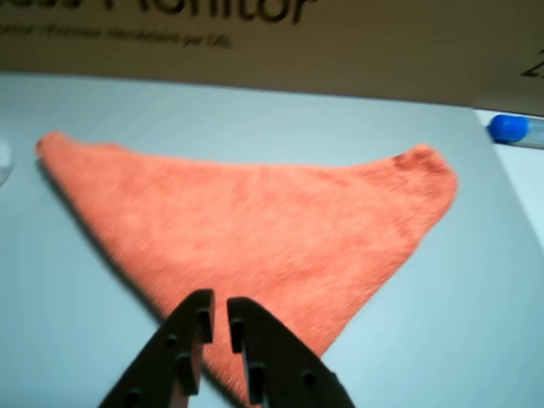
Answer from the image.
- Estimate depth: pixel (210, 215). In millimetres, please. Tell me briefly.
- 220 millimeters from the camera.
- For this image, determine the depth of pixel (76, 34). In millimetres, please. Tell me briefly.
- Close to 266 millimeters.
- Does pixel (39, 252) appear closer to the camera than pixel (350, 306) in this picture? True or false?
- false
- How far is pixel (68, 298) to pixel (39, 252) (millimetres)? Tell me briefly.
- Around 45 millimeters.
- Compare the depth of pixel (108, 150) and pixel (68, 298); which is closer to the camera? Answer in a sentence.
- The nearer one is pixel (68, 298).
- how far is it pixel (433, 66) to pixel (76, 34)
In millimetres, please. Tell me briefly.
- Looks like 337 millimeters.
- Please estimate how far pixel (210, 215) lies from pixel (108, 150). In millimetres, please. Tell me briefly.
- approx 104 millimeters
